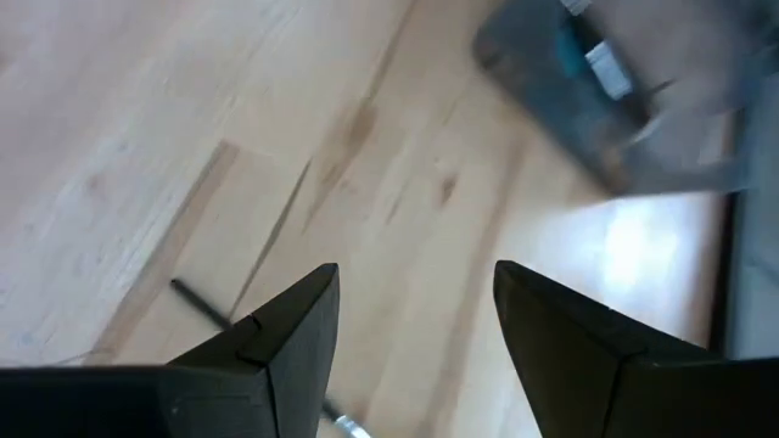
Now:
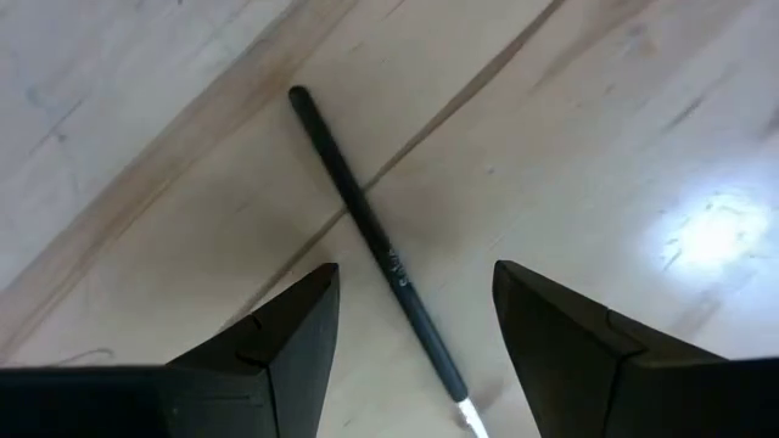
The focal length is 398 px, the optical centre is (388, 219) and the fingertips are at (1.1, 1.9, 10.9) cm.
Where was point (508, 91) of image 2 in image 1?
[291, 238]
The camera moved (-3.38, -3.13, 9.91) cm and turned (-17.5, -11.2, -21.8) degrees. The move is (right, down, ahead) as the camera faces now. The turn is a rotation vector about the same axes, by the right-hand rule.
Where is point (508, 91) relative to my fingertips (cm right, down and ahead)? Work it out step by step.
In image 1: (291, 238)
Lens distortion: small
Corrected for the turn = (291, 238) rotated by (17.5, 11.2, 21.8) degrees = (390, 94)
Parallax in x = 390 - 508 = -118 px
Pixels from centre = 390 - 388 = 2 px
Depth = (focal length · move right - pixels from centre · move ahead) / parallax = (398 · (-3.38) - 2 · 9.91) / (-118) = (-1345.24 - 19.82) / (-118) = -1365.06 / (-118) = 11.6 cm
Right of the camera = (x - centre x) · depth / focal length = (508 - 388) · 11.6 / 398 = 3.5 cm
Down from the camera = (y - centre y) · depth / focal length = (91 - 219) · 11.6 / 398 = -3.7 cm
From the fingertips = (right, down, depth) - fingertips = (3.5, -3.7, 11.6) - (1.1, 1.9, 10.9) = (2.4, -5.6, 0.7) cm
Would closing now pinch that exact spot? no
